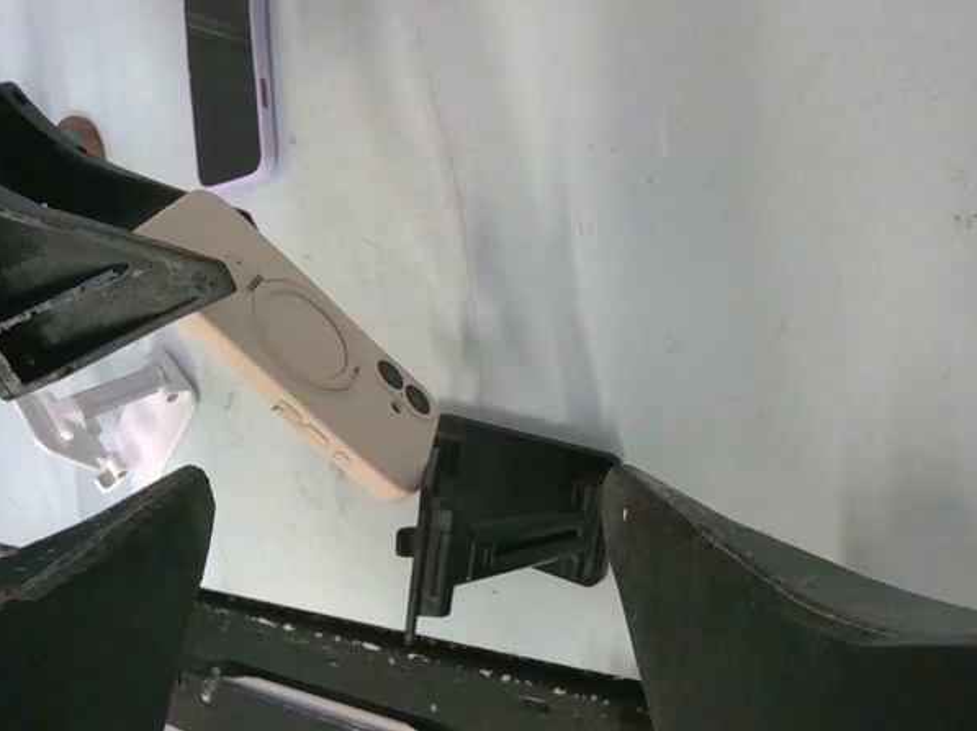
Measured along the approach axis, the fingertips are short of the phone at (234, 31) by 404 mm.
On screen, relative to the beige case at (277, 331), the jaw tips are lower.
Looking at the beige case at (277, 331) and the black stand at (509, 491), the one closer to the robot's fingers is the beige case.
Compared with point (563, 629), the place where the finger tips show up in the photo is higher.
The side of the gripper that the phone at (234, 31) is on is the left.
